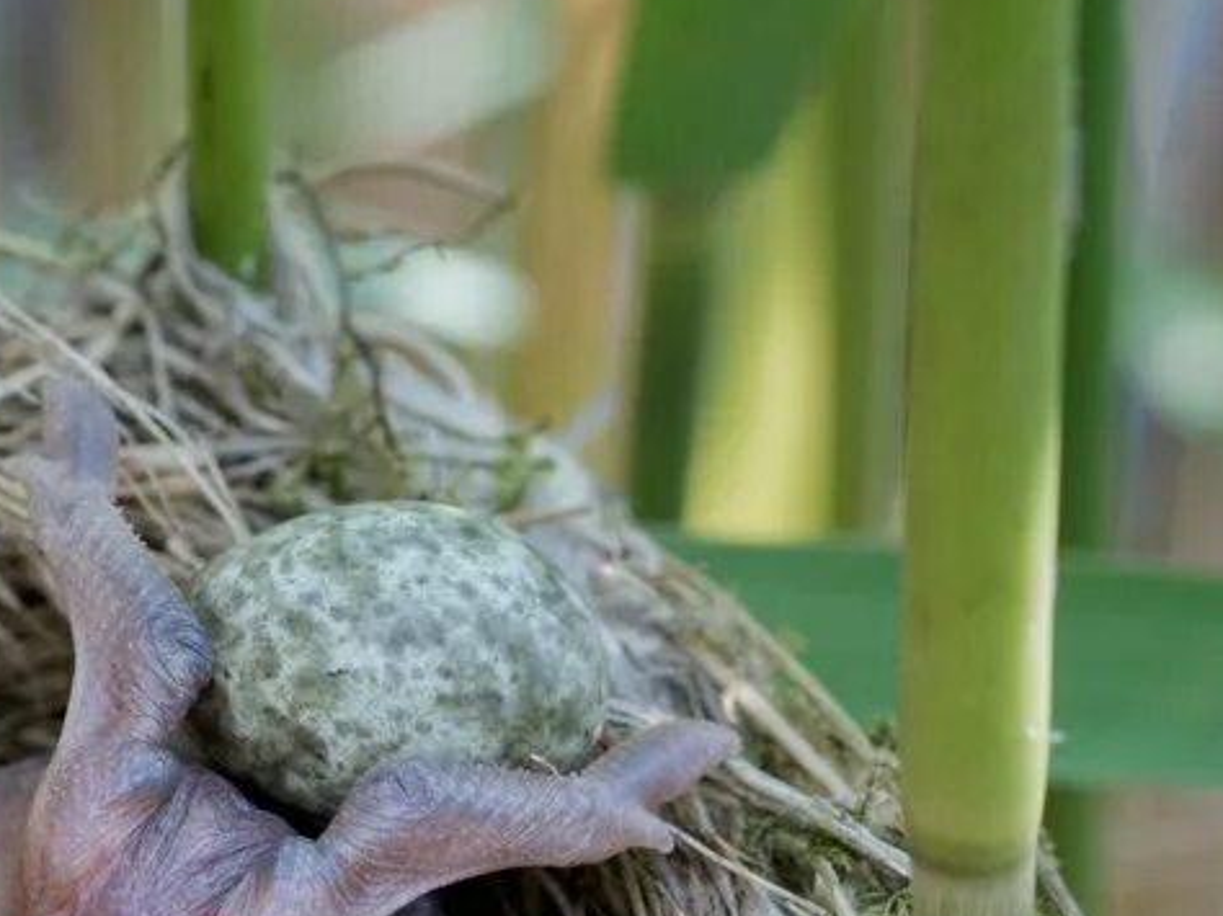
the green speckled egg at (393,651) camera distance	21.7 cm
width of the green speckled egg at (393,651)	1.2 cm
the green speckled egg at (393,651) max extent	1.8 cm
